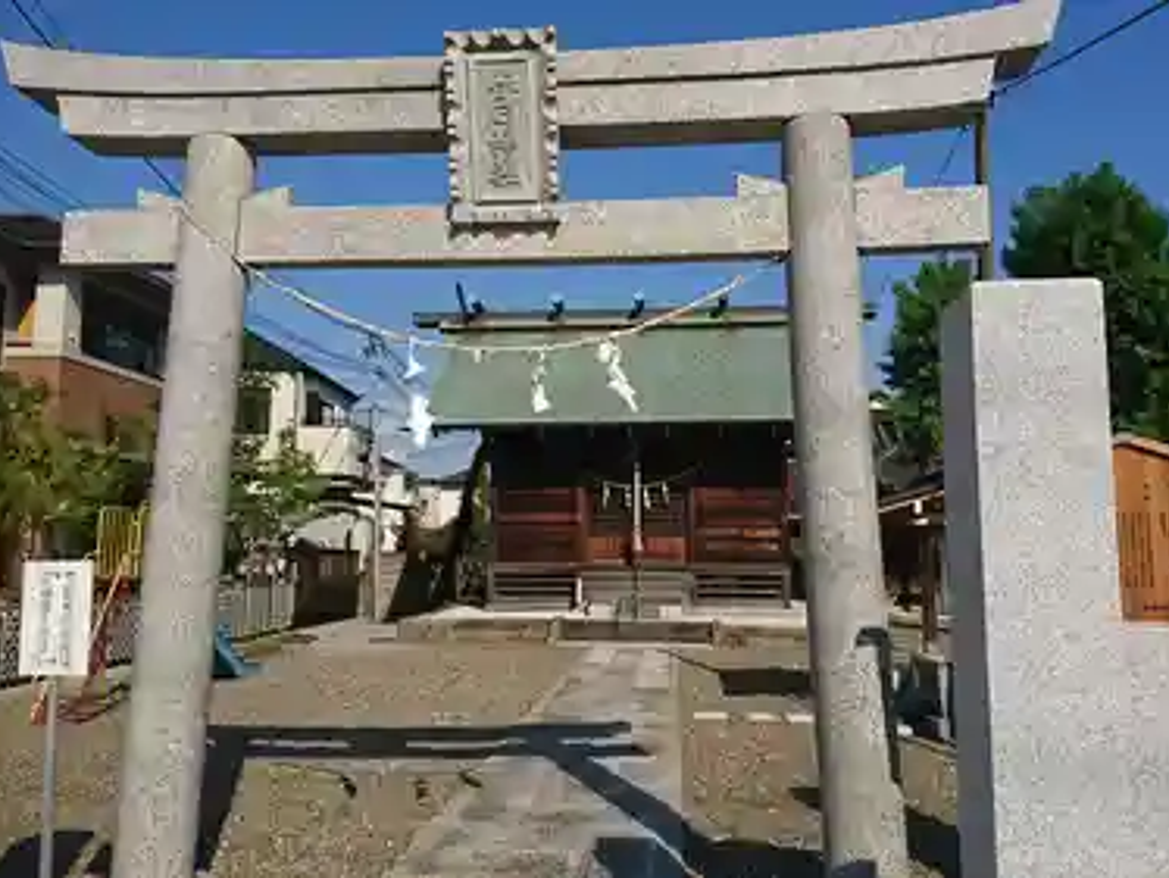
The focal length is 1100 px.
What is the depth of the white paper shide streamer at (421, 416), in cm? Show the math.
Endpoints: (420, 391), (419, 448)
Real size ≈ 37.5 cm
Size in pixels = √((420 - 419)² + (448 - 391)²) = 57 px
Depth = focal length × real size / size in pixels = 1100 × 37.5 / 57 = 723.7 cm
